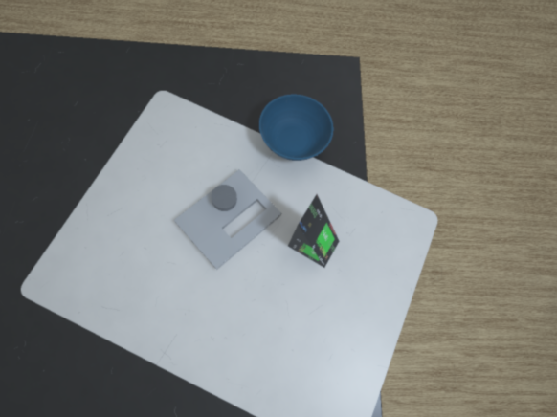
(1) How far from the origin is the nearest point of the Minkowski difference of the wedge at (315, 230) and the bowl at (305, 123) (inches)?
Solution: 3.8
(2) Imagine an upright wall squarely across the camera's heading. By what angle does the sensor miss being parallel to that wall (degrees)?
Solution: 69
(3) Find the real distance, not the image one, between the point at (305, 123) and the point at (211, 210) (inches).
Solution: 9.8
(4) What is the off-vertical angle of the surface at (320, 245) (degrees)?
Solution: 31
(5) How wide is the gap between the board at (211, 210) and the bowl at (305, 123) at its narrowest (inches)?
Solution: 2.5
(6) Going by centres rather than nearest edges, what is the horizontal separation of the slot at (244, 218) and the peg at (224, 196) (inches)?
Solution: 1.9
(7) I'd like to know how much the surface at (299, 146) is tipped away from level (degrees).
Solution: 1
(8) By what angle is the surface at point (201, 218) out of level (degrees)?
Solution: 0
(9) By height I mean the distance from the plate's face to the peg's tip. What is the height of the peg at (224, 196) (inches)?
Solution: 0.6
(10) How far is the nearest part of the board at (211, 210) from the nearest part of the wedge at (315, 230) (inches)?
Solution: 1.5
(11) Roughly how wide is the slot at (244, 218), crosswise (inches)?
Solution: 1.0
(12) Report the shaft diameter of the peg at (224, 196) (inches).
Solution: 1.7
